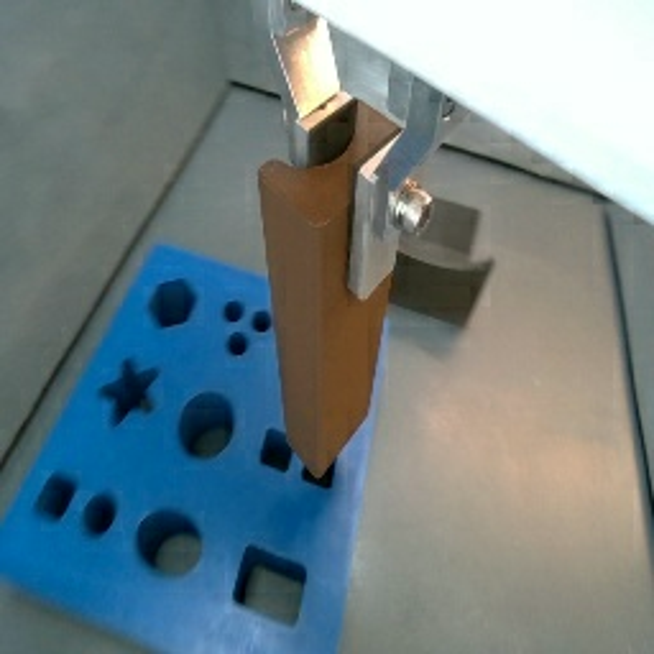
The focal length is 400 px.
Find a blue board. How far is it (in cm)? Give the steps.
Position in the image: (172, 440)
Edges: (70, 402), (353, 527)
Span in the image = sqrt((353 - 70)^2 + (527 - 402)^2) = 309 px
Real span ≈ 22.4 cm
Depth = focal length * real span / span in the image = 400 * 22.4 / 309 = 29.0 cm
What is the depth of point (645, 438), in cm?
36.6
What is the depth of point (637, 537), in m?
0.332
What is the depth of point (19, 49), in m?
0.310
